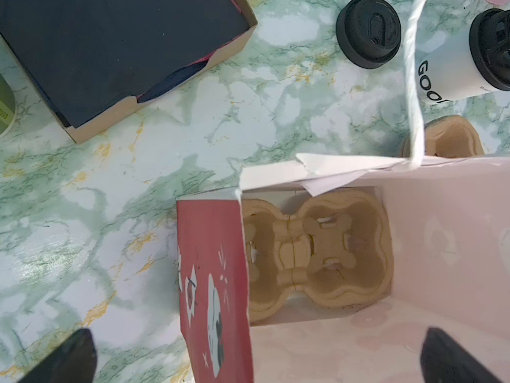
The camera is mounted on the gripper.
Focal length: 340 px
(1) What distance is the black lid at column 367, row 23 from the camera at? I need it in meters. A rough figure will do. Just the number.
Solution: 0.43
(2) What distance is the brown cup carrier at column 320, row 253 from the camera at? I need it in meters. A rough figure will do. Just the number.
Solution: 0.38
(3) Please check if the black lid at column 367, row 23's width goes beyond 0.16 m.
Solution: No
